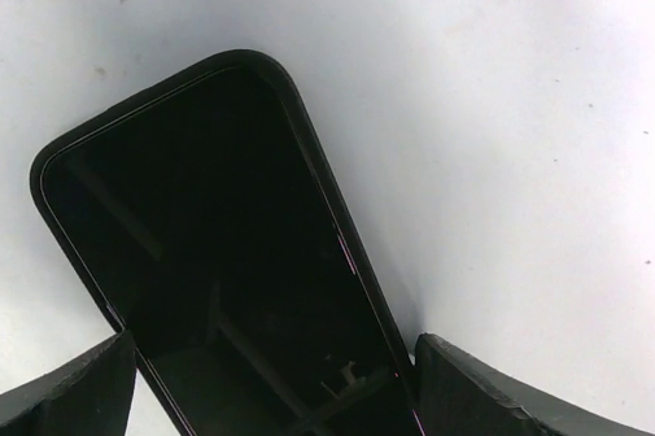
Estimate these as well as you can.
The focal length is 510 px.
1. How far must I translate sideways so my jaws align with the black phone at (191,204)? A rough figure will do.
left by 2 cm
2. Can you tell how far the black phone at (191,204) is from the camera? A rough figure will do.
14 cm
